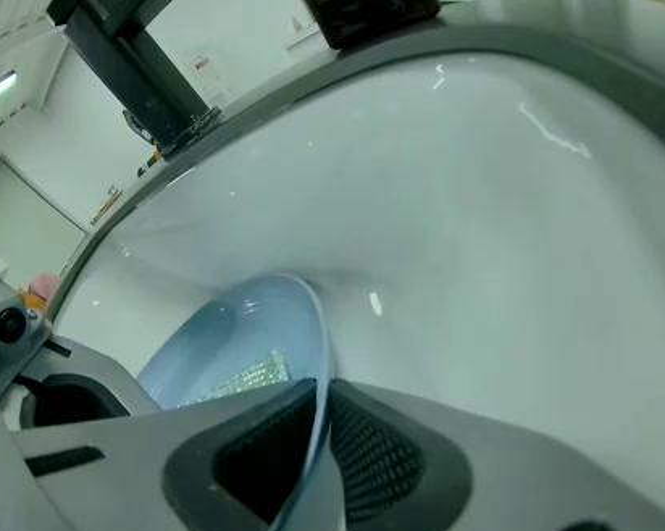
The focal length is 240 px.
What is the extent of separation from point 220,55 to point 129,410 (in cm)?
299.2

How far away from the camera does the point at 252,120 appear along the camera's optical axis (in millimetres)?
129

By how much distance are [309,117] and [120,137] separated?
421.7 centimetres

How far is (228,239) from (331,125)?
0.125 meters

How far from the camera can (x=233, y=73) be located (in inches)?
79.13

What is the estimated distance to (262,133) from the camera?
0.135 meters

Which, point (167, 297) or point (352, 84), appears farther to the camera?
point (167, 297)

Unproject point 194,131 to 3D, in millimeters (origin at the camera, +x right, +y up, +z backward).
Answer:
(-106, 104, -158)

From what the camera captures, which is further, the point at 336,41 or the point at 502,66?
the point at 336,41

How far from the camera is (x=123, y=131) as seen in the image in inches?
97.27

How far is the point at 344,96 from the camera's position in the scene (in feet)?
0.369

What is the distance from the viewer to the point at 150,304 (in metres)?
0.245

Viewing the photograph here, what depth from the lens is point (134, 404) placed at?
93 millimetres

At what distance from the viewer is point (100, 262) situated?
0.769 feet

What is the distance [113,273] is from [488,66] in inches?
14.94

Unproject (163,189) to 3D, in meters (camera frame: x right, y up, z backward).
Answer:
(-0.143, 0.065, -0.176)

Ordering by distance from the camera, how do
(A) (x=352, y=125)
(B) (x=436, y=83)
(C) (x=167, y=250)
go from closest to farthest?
(B) (x=436, y=83) < (A) (x=352, y=125) < (C) (x=167, y=250)

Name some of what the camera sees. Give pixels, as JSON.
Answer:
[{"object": "scrubber", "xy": [241, 378]}, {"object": "dark faucet", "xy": [133, 33]}]
